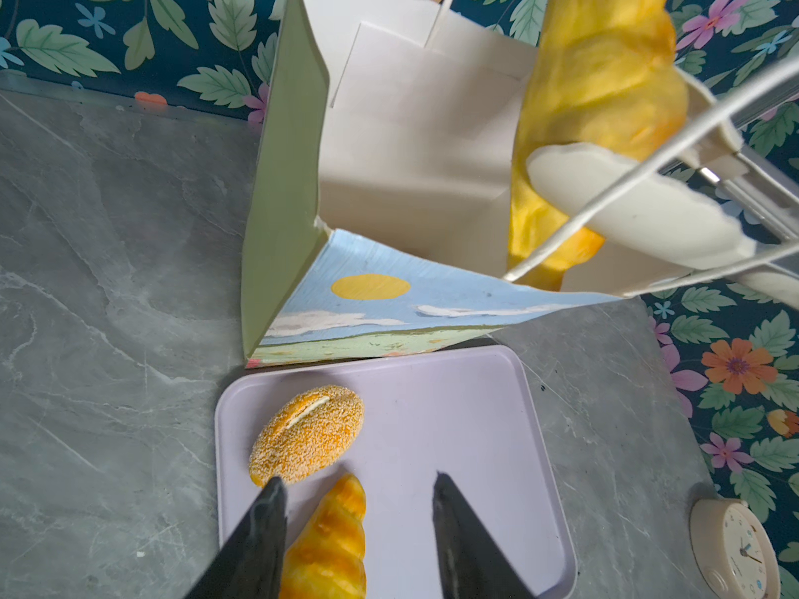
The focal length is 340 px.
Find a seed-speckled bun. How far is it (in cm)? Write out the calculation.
Pixel: (313, 429)
Opposite edges: (279, 410), (328, 465)
Span in pixels = sqrt((328 - 279)**2 + (465 - 410)**2) = 74 px
Physical span ~ 6.0 cm
Distance = focal length * physical span / span in pixels = 340 * 6.0 / 74 = 27.6 cm
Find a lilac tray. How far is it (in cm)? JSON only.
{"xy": [449, 410], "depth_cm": 39.8}
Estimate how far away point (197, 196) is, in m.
0.362
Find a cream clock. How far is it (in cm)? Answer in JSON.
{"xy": [732, 550], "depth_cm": 47.1}
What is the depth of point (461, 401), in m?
0.408
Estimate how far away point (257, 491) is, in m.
0.298
